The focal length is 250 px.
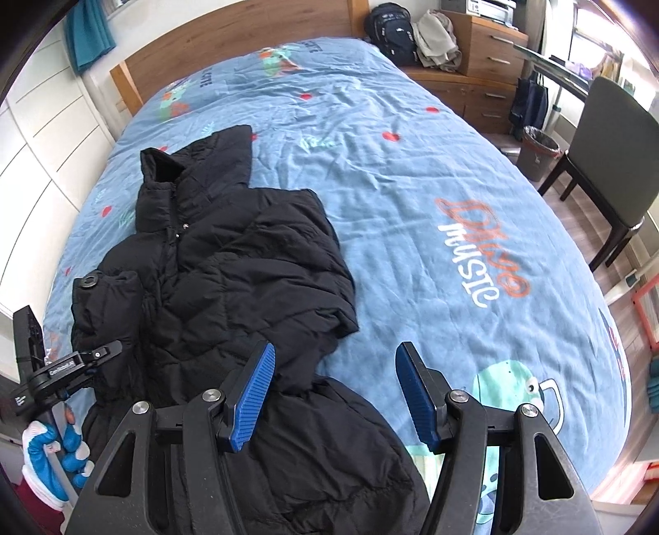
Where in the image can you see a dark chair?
(614, 163)

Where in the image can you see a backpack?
(391, 28)

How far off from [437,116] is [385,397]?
693 mm

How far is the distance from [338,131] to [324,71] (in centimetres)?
53.9

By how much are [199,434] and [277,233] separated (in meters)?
0.255

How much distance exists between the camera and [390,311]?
0.311m

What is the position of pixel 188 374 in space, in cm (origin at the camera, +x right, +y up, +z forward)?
(-15.6, -10.2, 22.3)

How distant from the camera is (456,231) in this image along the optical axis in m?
0.353

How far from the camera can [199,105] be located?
80.0cm

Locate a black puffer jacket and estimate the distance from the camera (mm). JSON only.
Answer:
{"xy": [231, 263], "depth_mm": 275}

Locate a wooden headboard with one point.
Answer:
(231,41)

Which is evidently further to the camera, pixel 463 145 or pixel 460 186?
pixel 463 145

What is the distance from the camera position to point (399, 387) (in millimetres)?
263

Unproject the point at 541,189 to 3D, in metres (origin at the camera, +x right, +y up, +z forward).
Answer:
(0.934, 0.403, 0.791)

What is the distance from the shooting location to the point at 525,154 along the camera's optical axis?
39.22 inches

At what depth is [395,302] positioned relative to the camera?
1.037 ft

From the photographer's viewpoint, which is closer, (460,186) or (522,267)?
(522,267)

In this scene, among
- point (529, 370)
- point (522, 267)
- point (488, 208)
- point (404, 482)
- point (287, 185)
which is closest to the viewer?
point (404, 482)

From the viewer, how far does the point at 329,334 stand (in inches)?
10.05

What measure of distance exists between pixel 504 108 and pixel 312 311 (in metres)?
1.856

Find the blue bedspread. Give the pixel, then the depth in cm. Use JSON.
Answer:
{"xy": [412, 173], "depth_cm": 42.6}

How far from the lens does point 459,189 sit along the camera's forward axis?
1.292 feet

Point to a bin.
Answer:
(539, 153)
